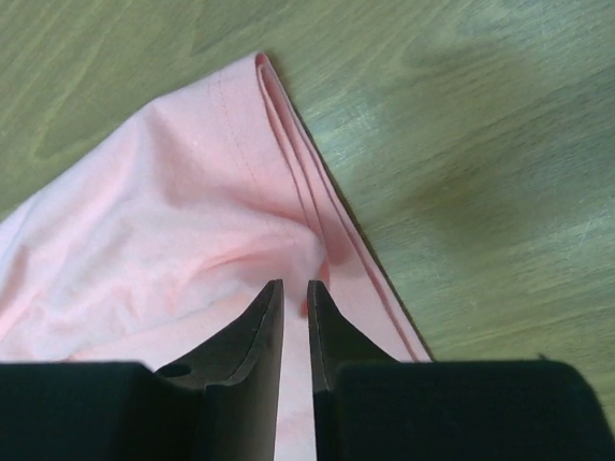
Question: In this picture, how far from the camera is the spot at pixel <526, 215> (millimeters)? Return JSON.
Answer: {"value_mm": 169}

Question: Tell me how far into the scene the spot at pixel <201, 378> sits, measured from the camera. Report lengths in millimeters. Return JSON.
Answer: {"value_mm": 67}

Question: In this image, is the spot at pixel <257, 370> over 43 millimeters away from the camera? Return JSON.
Answer: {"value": true}

